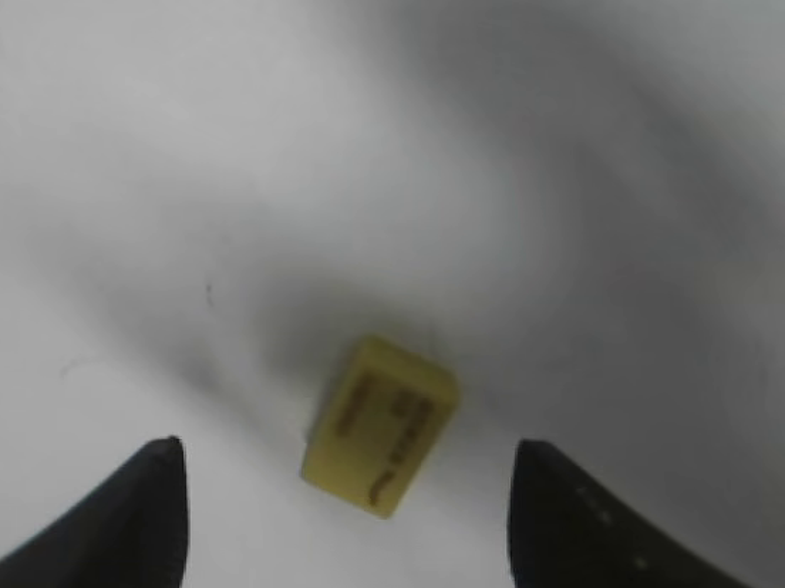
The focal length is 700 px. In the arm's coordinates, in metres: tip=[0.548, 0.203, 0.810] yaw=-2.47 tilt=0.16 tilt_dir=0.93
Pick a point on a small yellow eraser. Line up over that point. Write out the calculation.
Small yellow eraser: at (380, 426)
Spot straight below the gripper: (363, 425)
Offset right in the image ≈ 0.004 m
Offset up in the image ≈ 0.000 m
Image right, in the arm's axes = (cos(yaw), sin(yaw)) = (cos(-2.47), sin(-2.47)) = (-0.783, -0.622)
Image up, in the arm's axes = (-sin(yaw), cos(yaw)) = (0.622, -0.783)
Move = offset right × image right + offset up × image up = 0.004 × (-0.783, -0.622) + 0.000 × (0.622, -0.783) = (-0.003, -0.002) m
Target = tip + move = (0.548, 0.203) + (-0.003, -0.002) = (0.545, 0.201) m
Distance to move = √((-0.003)² + (-0.002)²) = 0.004 m
Lined up to begin with (within 0.02 m)? 0.004 < 0.02, so yes
